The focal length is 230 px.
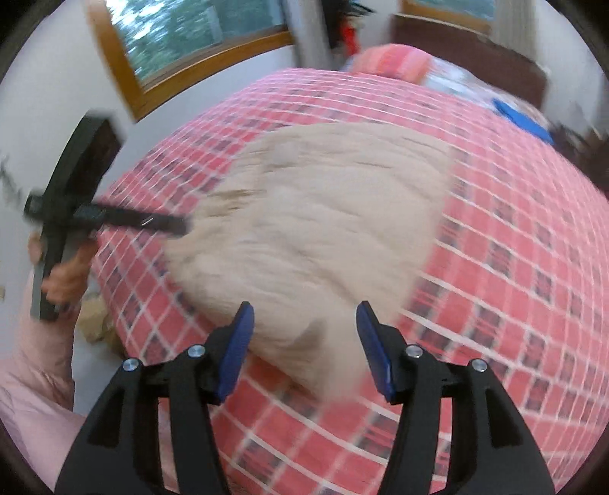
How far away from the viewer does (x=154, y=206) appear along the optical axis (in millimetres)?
388

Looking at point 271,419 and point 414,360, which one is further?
point 271,419

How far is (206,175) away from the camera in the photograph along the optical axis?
0.400 meters

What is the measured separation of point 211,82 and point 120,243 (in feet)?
3.893

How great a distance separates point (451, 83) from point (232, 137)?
175.9cm

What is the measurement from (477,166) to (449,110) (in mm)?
250

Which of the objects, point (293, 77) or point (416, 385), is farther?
point (293, 77)

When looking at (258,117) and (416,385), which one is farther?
(258,117)

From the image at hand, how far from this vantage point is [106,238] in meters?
0.367

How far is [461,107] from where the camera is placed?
0.435 metres

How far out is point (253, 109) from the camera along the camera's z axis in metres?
0.534

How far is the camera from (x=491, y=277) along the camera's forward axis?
215mm

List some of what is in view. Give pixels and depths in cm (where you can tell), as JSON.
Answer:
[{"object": "window", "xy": [198, 34]}, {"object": "striped pillow", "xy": [392, 61], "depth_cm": 92.4}, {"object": "pink sleeve", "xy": [34, 380]}]

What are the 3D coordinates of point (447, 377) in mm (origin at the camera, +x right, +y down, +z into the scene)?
(53, 48, 64)

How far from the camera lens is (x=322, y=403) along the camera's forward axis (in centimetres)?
18.3

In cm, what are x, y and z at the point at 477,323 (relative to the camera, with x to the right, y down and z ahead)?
(19.1, 8.2, 19.4)

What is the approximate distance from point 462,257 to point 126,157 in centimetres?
134.1

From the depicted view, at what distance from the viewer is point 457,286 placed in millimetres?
221
